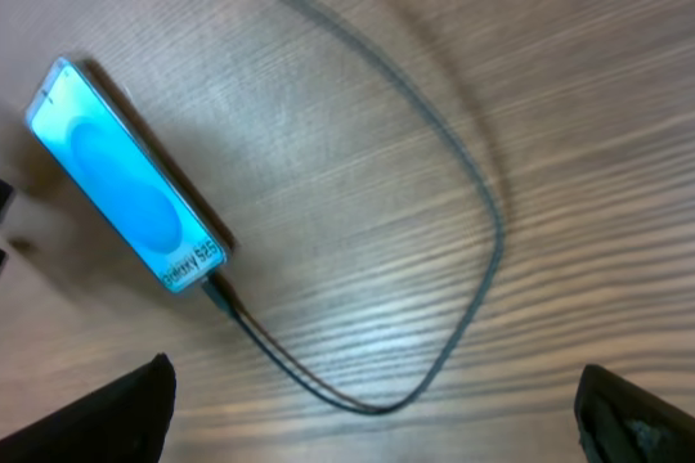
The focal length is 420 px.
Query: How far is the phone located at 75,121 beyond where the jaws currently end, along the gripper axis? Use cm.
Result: 18.0 cm
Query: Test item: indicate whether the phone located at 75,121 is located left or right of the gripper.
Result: left
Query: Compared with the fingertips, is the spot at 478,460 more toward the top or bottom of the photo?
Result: bottom
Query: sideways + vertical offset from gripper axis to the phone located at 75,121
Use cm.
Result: 18.2 cm left, 2.8 cm up
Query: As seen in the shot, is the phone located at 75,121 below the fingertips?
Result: no
